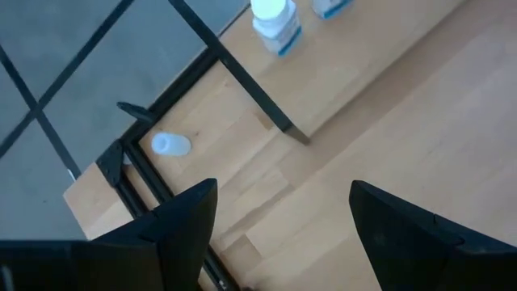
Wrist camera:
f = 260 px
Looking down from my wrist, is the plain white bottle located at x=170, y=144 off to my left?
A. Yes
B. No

A. Yes

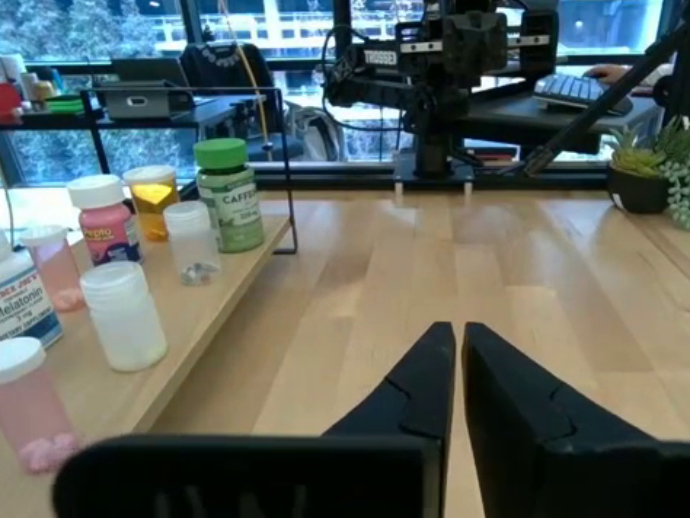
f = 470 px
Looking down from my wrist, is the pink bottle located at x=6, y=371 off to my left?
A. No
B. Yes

B. Yes

